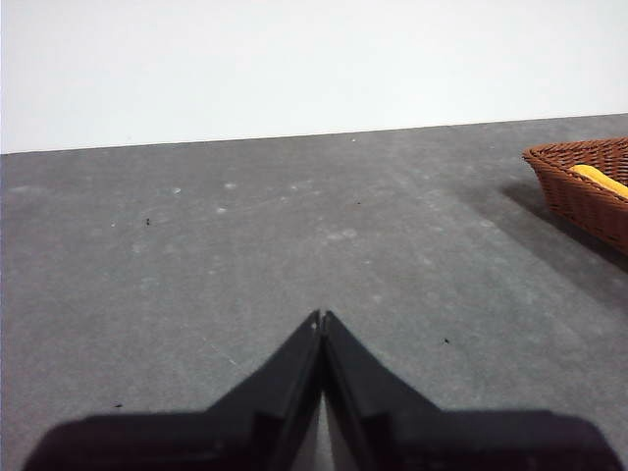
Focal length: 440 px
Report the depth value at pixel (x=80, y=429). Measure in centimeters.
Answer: Approximately 5.6 cm.
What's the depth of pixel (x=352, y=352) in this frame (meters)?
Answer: Approximately 0.103 m.
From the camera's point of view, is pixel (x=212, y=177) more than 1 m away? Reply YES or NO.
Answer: NO.
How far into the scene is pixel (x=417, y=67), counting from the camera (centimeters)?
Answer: Approximately 76.5 cm.
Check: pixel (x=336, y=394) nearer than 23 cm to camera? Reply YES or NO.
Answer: YES.
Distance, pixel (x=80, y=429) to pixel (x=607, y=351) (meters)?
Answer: Approximately 0.351 m.
